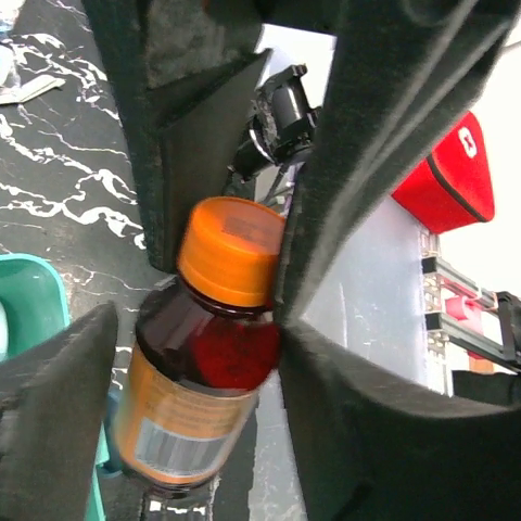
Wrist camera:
the bottle at (204, 355) - width - 0.040 m.
the orange cap camera depth - 0.098 m.
